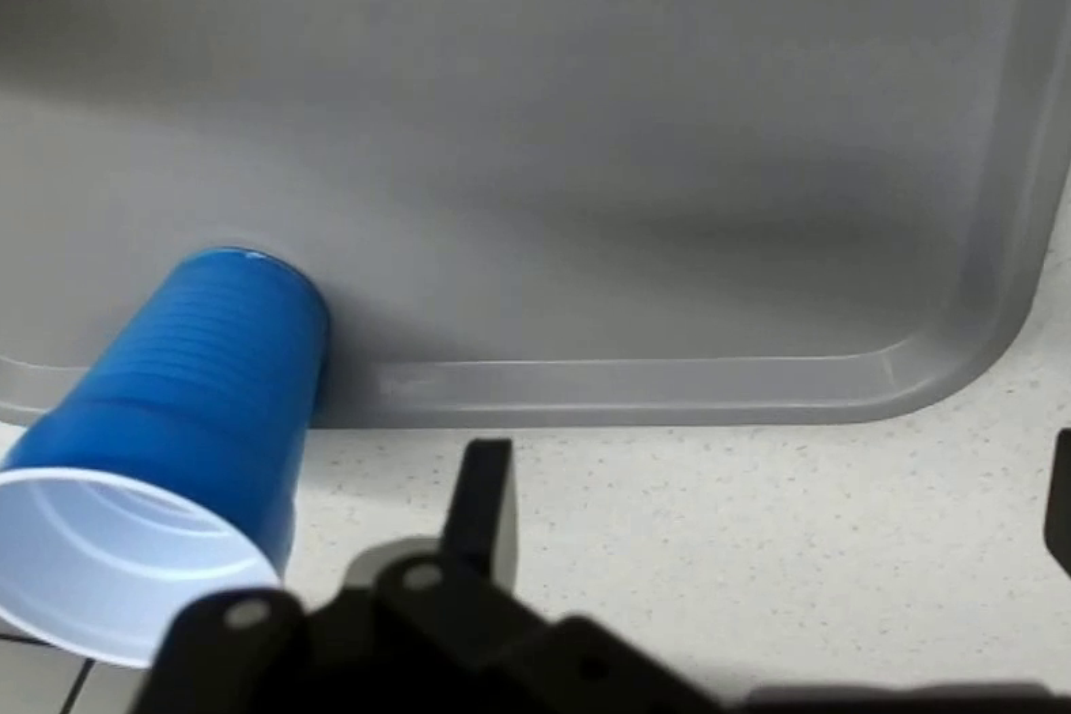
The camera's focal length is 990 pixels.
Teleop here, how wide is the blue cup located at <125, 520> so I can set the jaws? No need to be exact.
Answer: Approx. 8 centimeters
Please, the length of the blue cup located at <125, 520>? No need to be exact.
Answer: Approx. 13 centimeters
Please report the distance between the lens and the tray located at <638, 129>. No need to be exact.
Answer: Approx. 31 centimeters
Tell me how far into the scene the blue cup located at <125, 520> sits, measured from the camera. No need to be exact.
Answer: Approx. 32 centimeters
